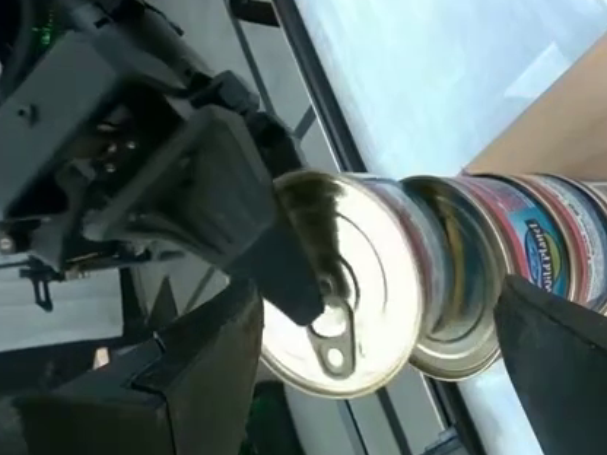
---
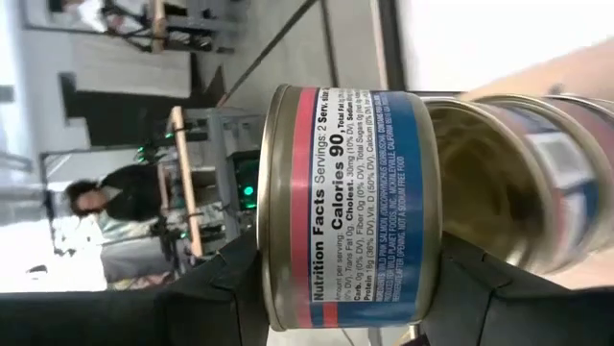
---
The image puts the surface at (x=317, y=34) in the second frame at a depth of 82.7 in.
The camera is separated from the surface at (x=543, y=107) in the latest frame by 4.9 in.
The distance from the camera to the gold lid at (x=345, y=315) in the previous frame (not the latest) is 6.4 in.
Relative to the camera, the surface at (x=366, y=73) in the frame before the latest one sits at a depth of 18.8 in.
